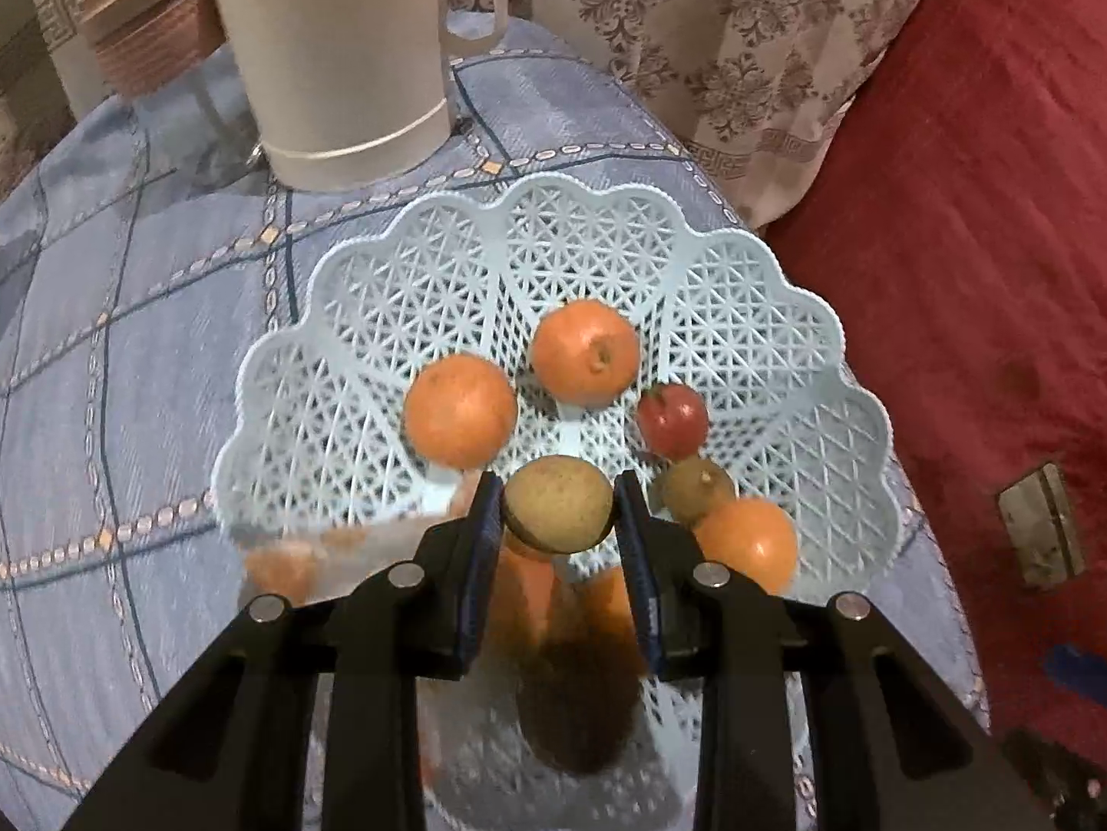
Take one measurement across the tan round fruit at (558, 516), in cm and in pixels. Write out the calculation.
Actual span ≈ 2.6 cm
Endpoints: (558, 455), (558, 554)
Apparent span = 554 − 455 = 99 px
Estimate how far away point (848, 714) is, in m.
0.045
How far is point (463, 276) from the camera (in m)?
0.176
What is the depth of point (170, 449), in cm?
15.6
